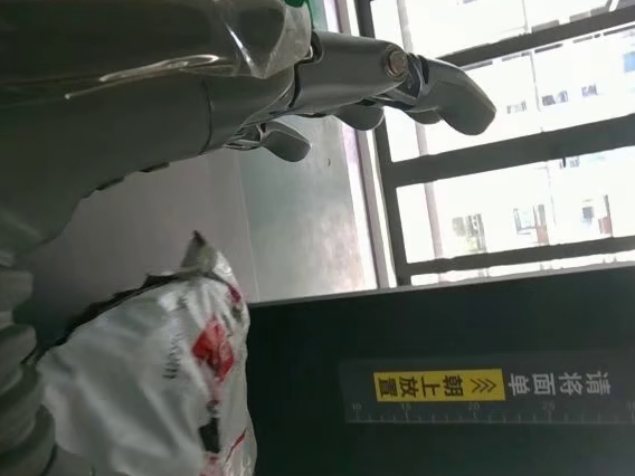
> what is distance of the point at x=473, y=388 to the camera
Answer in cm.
32.0 centimeters
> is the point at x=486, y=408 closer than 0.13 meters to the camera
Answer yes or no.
no
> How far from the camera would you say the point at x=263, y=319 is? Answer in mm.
405 millimeters
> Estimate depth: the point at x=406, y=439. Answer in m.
0.345 meters
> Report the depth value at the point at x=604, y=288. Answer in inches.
11.0 inches
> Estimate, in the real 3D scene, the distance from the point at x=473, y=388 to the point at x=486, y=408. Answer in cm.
1.6 centimeters
